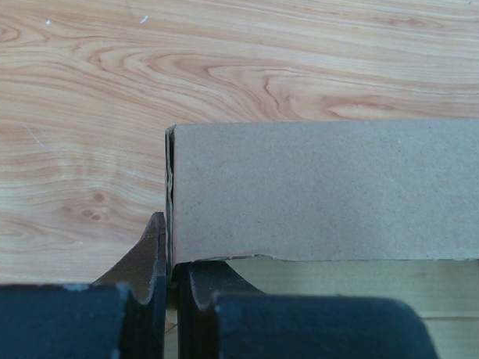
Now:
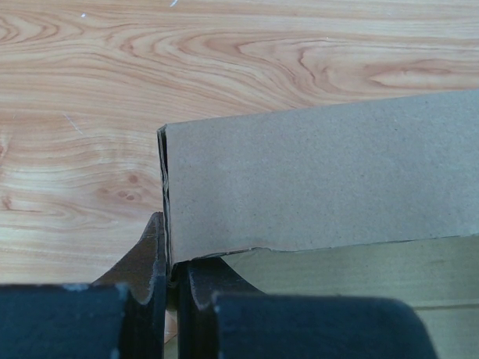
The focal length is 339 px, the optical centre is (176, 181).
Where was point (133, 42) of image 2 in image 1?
[101, 55]
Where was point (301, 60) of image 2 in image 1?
[266, 87]
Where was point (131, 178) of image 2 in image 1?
[97, 197]
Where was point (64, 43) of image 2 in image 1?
[26, 49]
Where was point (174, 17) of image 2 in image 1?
[144, 34]
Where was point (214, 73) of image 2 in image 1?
[184, 93]
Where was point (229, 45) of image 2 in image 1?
[198, 67]
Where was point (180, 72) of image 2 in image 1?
[149, 89]
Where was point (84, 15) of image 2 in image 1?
[48, 22]
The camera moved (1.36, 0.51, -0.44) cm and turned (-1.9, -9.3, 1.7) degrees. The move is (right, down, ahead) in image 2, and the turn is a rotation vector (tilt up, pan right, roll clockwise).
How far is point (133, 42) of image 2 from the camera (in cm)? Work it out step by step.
In image 1: (101, 55)
Lens distortion: small
Corrected for the turn = (101, 55) rotated by (1.9, 9.3, -1.7) degrees = (153, 47)
Disparity in x = 153 - 133 = 20 px
Pixels from centre = 153 - 176 = -23 px
Depth = (focal length × move right - pixels from centre × move ahead) / disparity = (339 × 1.36 - (-23) × (-0.44)) / 20 = (461.04 - 10.12) / 20 = 450.92 / 20 = 22.5 cm
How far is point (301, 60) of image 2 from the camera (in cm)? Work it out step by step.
In image 1: (266, 87)
Lens distortion: small
Corrected for the turn = (266, 87) rotated by (1.9, 9.3, -1.7) degrees = (326, 65)
Disparity in x = 326 - 301 = 25 px
Pixels from centre = 326 - 176 = 150 px
Depth = (focal length × move right - pixels from centre × move ahead) / disparity = (339 × 1.36 - 150 × (-0.44)) / 25 = (461.04 - (-66)) / 25 = 527.04 / 25 = 21.1 cm
